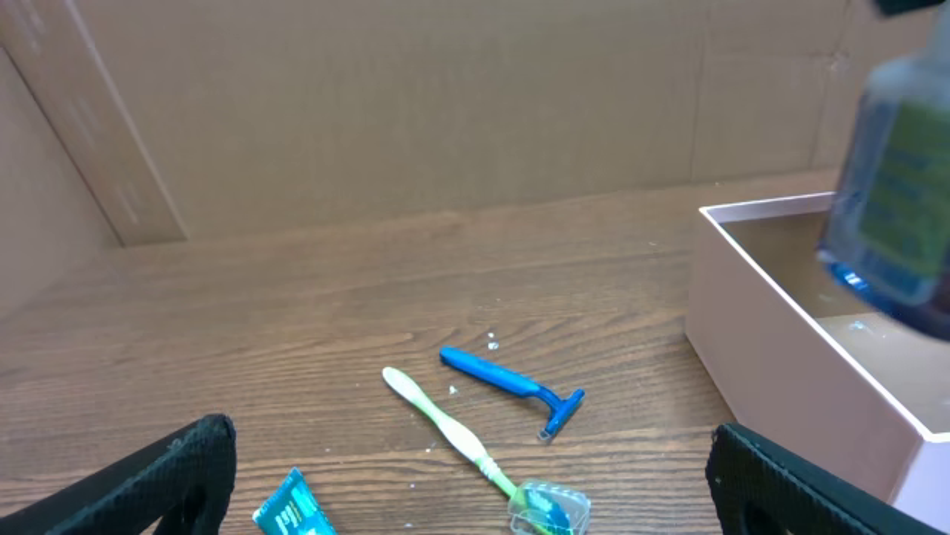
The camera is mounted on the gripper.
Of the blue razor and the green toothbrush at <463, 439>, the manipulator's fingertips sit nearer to the green toothbrush.
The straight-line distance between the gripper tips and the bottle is 7.9 inches.
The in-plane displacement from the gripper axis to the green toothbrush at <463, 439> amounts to 0.3 inches left and 5.9 inches down.
